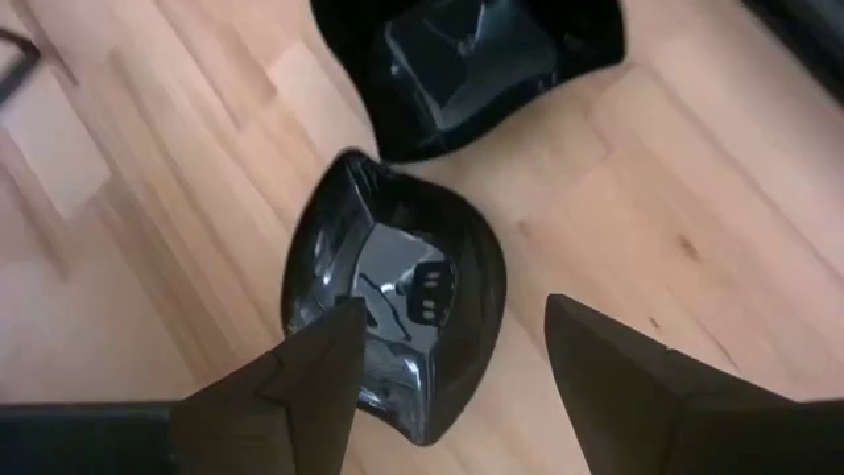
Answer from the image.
* **EE-frame vertical error the square dish seen at (x=470, y=60):** 6.4 cm up
* **the square dish seen at (x=470, y=60) z distance from camera:** 16.9 cm
* **the leaf-shaped dish seen at (x=394, y=290) left/right of gripper:** Left
* **lateral correction for the square dish seen at (x=470, y=60):** 1.0 cm to the right
* **the leaf-shaped dish seen at (x=394, y=290) forward offset from the jaw tips along the tool axis:** 4.4 cm
